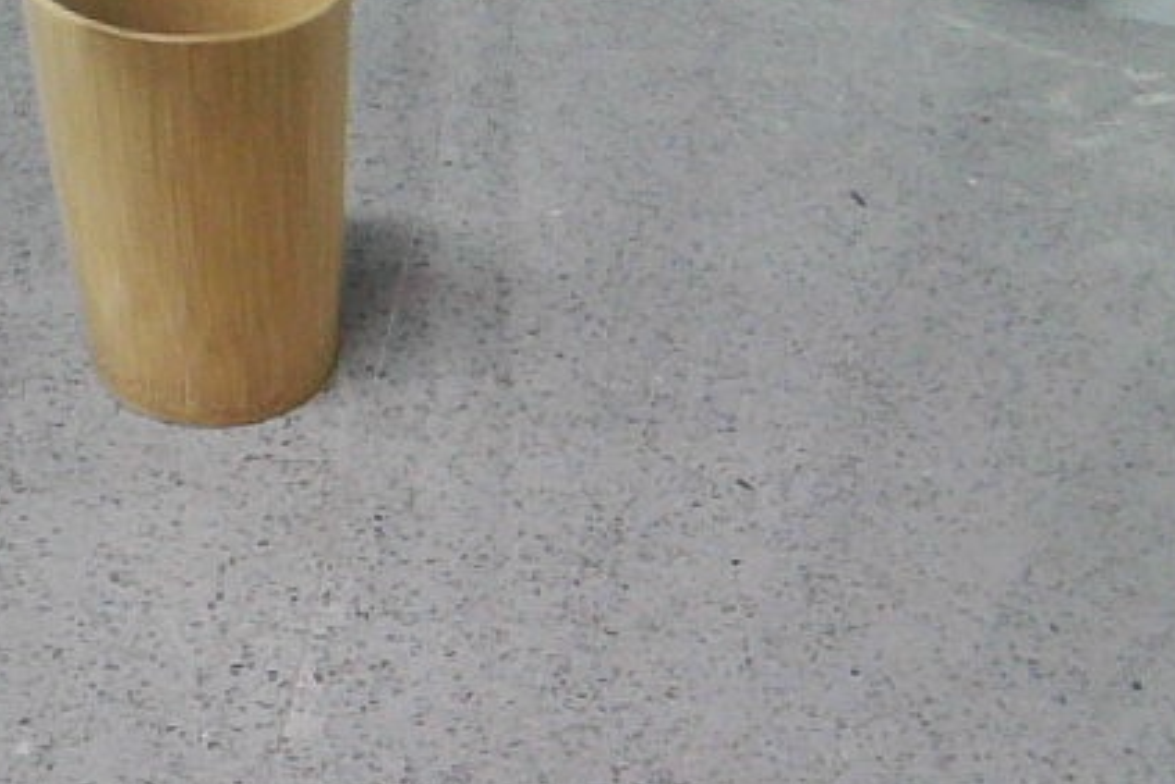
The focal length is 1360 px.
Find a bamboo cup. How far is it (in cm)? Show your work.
Position in the image: (198, 206)
Opposite edges: (54, 170), (342, 170)
Apparent size = 342 - 54 = 288 px
Physical size ~ 7.7 cm
Distance = focal length * physical size / apparent size = 1360 * 7.7 / 288 = 36.4 cm
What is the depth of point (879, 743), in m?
0.37
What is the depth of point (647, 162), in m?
0.54
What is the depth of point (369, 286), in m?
0.47
